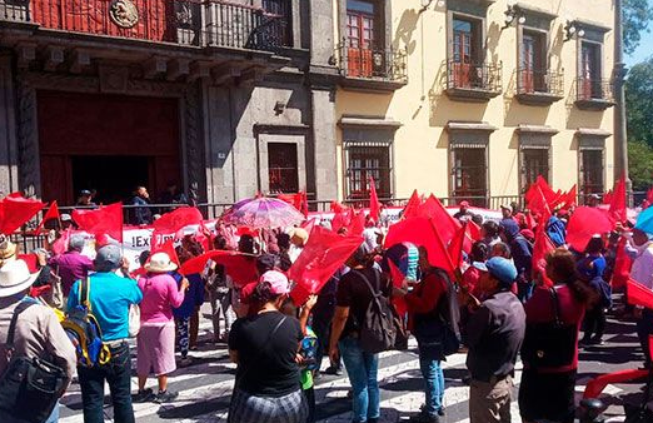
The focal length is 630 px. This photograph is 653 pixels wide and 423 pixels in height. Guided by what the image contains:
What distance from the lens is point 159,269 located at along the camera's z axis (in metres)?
6.11

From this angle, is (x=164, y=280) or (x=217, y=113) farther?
(x=217, y=113)

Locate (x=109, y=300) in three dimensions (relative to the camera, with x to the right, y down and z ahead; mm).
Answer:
(-1644, 678, 4798)

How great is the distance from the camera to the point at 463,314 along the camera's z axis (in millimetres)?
6279

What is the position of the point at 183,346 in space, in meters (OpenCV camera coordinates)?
(-1.74, 1.64, 7.69)

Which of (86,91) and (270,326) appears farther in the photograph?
(86,91)

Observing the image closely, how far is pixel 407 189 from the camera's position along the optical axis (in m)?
18.0

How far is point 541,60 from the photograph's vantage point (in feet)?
71.5

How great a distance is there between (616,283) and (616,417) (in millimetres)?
3068

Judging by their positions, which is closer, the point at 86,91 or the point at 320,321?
the point at 320,321

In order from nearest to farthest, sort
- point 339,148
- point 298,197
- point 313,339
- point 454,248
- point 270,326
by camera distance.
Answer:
1. point 270,326
2. point 313,339
3. point 454,248
4. point 298,197
5. point 339,148

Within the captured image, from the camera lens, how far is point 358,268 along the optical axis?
16.7 ft

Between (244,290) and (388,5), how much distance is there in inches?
561

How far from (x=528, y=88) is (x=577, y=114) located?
3204 mm

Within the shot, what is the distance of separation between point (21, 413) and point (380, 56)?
14.7 metres

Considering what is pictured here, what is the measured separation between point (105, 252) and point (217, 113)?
9984 millimetres

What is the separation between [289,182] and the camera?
1583cm

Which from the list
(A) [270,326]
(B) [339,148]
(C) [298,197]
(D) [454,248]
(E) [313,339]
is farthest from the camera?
(B) [339,148]

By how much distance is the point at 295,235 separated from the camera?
7547mm

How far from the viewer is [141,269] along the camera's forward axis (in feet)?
24.3

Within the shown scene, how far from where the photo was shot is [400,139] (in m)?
17.8

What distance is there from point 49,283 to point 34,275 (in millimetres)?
4065

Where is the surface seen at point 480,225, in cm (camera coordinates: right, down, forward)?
(222, 21, 894)
